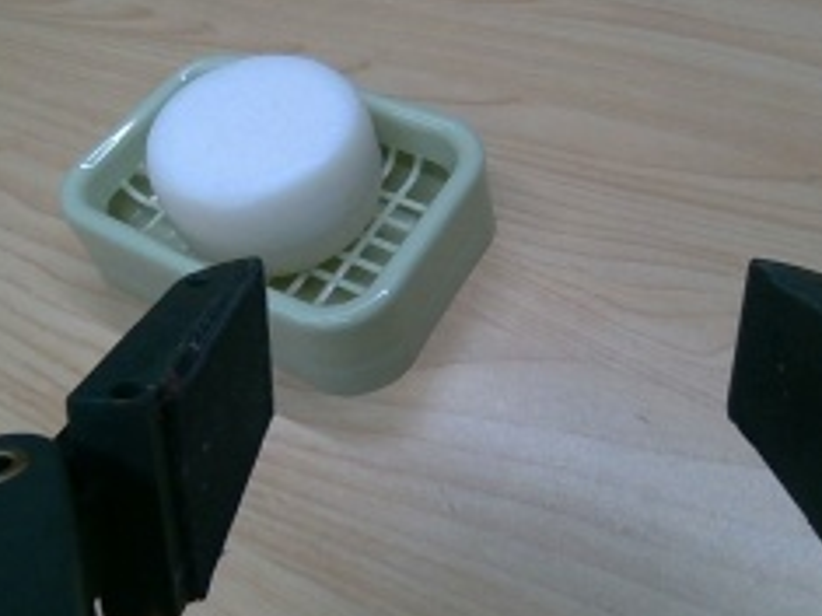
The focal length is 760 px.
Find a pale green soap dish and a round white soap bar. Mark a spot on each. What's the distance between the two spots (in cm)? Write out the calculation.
Pale green soap dish: at (355, 309), depth ≈ 19.5 cm
Round white soap bar: at (264, 148), depth ≈ 20.6 cm
Gap in the image plane ≈ 5.0 cm
Depth gap = 20.6 − 19.5 = 1.1 cm
Distance = √(gap in the image plane² + depth gap²) = √(5.0² + 1.1²) = 5.1 cm
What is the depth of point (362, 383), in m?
0.21
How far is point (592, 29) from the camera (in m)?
0.30
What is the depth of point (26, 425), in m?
0.22
